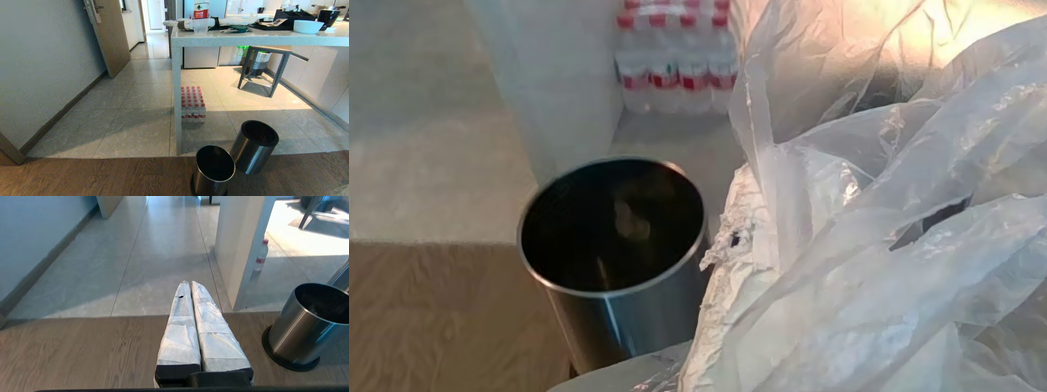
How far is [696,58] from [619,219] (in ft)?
1.678

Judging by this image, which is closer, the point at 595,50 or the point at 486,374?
the point at 486,374

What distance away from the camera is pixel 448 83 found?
4.524 feet

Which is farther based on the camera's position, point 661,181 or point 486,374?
point 486,374

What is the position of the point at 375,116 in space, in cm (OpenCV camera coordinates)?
(-69.4, -17.3, 130.3)

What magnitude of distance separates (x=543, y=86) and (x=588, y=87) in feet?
0.576

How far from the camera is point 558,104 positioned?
89.2 cm

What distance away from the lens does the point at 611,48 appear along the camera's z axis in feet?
3.683

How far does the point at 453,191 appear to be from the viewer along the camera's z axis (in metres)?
1.102

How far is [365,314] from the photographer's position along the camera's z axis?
91.5 cm

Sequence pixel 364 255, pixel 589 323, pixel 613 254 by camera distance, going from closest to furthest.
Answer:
1. pixel 589 323
2. pixel 613 254
3. pixel 364 255

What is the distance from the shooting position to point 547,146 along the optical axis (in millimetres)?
855

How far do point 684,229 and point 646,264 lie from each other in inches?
4.41

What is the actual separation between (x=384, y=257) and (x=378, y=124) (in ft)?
1.349

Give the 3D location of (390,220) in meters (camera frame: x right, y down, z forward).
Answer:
(-0.540, 0.044, 1.061)

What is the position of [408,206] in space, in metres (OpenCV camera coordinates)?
(-0.519, 0.020, 1.084)

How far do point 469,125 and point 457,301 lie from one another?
1.511ft

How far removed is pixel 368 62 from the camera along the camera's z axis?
1473 mm

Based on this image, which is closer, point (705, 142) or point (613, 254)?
point (613, 254)

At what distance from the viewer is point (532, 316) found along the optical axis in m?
0.882

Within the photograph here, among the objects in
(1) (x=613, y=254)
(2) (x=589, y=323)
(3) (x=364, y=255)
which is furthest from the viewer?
(3) (x=364, y=255)

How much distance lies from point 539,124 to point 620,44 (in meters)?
0.365

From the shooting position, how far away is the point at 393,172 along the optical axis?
115.6cm
